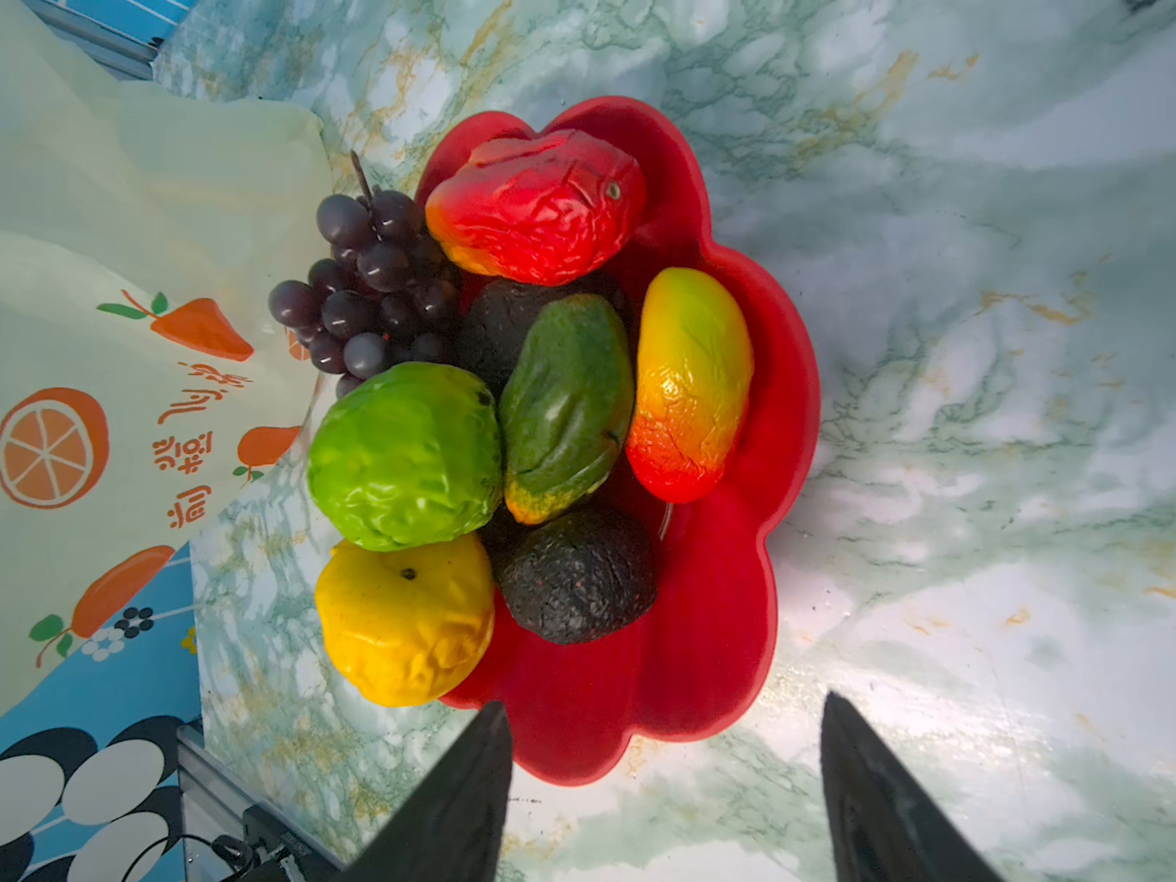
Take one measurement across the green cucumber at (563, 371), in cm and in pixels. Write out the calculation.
Physical size ≈ 6.7 cm
Opposite edges: (558, 299), (574, 502)
Size in the image = sqrt((574 - 558)^2 + (502 - 299)^2) = 204 px
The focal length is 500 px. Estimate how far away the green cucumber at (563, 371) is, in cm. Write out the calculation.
Depth = focal length * physical size / size in the image = 500 * 6.7 / 204 = 16.4 cm
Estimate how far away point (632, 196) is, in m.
0.151
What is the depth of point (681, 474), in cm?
16.4
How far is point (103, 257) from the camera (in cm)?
23.0
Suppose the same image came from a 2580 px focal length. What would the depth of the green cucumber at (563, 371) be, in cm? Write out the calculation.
Depth = focal length * physical size / size in the image = 2580 * 6.7 / 204 = 84.7 cm
